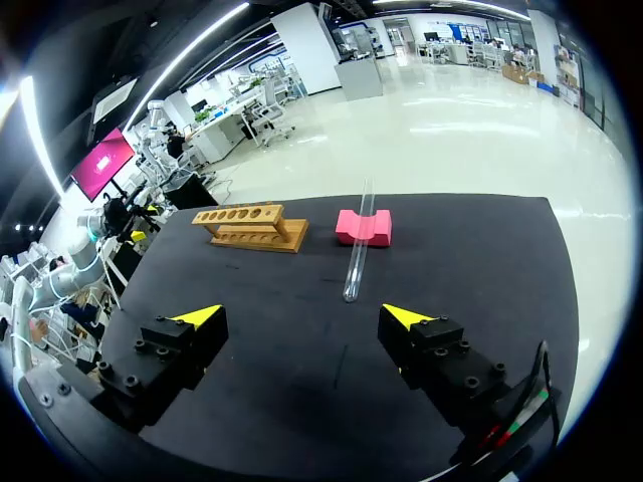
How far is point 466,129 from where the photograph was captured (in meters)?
1.65

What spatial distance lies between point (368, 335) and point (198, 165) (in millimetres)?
4406

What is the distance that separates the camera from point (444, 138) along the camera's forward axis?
1.69 meters

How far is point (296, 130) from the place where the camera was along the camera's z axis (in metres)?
3.04

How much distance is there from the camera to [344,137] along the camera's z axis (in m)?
2.32

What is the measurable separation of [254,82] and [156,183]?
3.08 metres

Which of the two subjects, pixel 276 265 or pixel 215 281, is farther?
pixel 215 281

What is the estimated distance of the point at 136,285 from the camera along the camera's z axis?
0.53 m

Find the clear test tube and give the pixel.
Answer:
(358, 246)

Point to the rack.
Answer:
(250, 227)

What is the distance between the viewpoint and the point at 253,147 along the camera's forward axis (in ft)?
10.67

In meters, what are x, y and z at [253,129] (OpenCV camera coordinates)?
(-0.999, -1.910, 3.440)

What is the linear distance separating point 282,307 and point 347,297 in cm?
9.9

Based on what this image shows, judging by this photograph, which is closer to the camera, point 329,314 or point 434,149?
point 329,314

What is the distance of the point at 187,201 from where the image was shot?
1.91m

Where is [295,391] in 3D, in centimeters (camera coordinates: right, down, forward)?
(-1.6, 20.1, 21.7)

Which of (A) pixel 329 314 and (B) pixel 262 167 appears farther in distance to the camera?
(B) pixel 262 167

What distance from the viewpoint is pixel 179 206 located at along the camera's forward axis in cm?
195.3

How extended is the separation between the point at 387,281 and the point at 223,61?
6.86 metres
